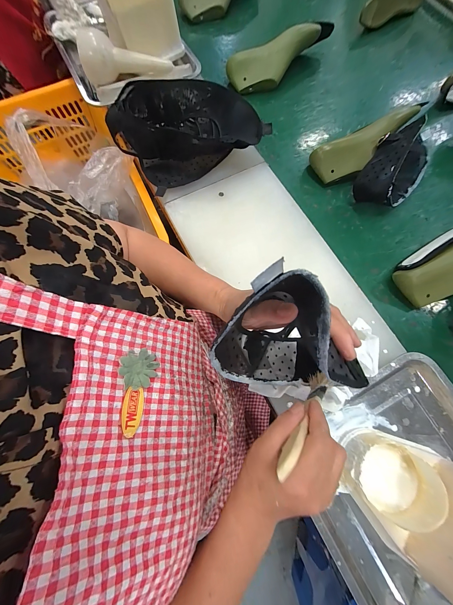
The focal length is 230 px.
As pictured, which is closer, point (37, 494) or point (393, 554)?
point (37, 494)

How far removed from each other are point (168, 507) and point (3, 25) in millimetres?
1175

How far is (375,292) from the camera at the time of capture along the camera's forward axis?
488 mm

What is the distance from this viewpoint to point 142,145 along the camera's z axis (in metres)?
0.49

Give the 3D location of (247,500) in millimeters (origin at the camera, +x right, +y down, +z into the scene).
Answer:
(20, 191, 225)

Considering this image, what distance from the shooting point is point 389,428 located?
367 mm

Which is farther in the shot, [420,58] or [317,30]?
[420,58]

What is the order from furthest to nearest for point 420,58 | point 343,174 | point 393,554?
point 420,58
point 343,174
point 393,554

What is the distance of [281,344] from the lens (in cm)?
36.2

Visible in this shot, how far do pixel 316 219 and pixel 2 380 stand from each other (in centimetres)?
58.1

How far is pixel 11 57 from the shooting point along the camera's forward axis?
0.68 metres

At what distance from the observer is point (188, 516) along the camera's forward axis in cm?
21.5

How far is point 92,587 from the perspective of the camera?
14.6cm

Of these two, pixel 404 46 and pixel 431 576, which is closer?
pixel 431 576

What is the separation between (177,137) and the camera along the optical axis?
17.73 inches

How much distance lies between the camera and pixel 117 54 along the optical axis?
1.719 feet

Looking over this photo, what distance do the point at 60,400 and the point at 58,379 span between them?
16mm

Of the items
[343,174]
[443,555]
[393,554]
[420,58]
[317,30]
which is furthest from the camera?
[420,58]

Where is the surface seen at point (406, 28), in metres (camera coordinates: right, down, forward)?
(0.614, -0.933, 0.794)

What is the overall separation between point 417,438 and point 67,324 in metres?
0.50

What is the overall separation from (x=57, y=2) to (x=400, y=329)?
3.845 feet

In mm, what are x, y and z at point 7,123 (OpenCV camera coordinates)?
(-587, -480, 626)

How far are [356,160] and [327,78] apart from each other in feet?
1.20
